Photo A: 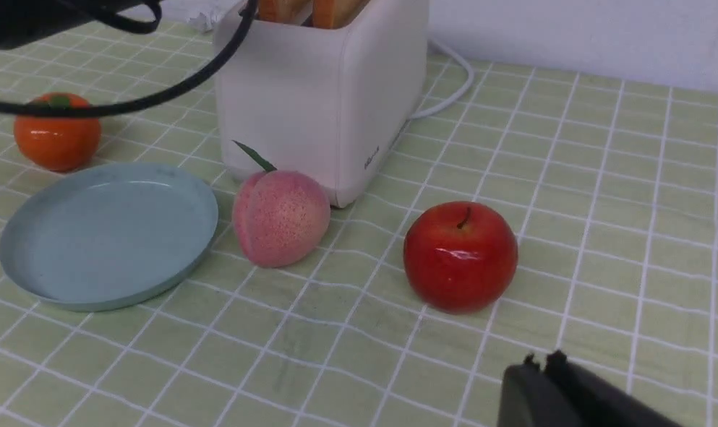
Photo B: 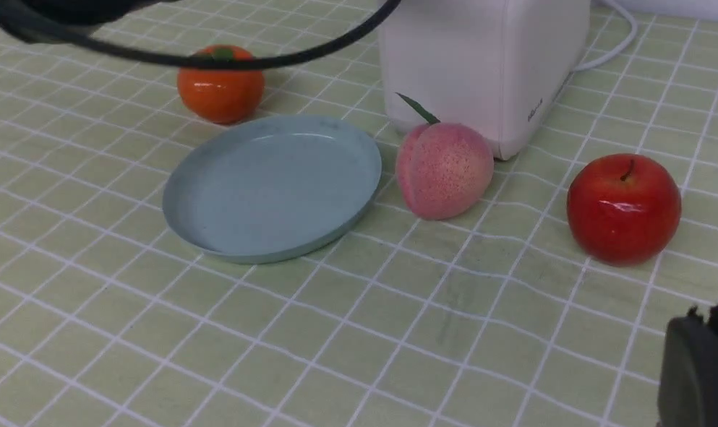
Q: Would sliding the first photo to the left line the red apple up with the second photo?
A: No.
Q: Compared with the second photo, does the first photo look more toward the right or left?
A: Right.
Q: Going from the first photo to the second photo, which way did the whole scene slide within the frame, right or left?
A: Right.
